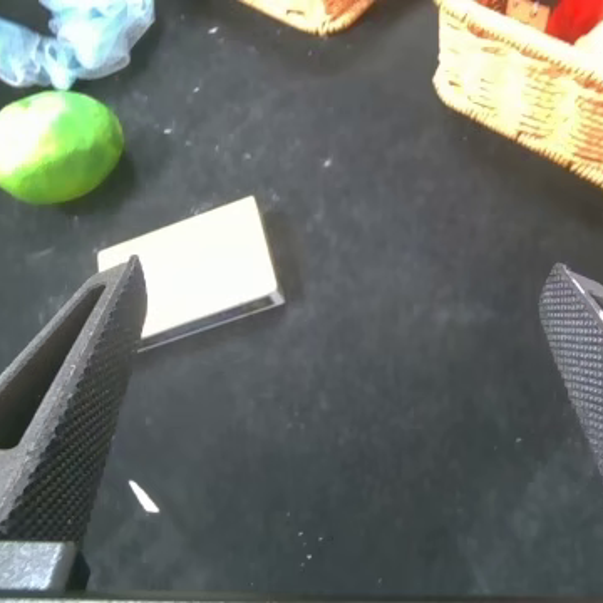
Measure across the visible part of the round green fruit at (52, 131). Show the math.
True size ≈ 6.6 cm
Opposite edges: (52, 91), (52, 203)
Apparent size = 203 − 91 = 112 px
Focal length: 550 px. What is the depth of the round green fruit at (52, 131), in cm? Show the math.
Depth = focal length × true size ÷ apparent size = 550 × 6.6 ÷ 112 = 32.4 cm
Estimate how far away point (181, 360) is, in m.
0.293
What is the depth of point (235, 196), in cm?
33.1
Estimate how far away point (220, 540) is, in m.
0.251
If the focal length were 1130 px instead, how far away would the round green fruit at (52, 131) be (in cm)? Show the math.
Depth = focal length × true size ÷ apparent size = 1130 × 6.6 ÷ 112 = 66.6 cm
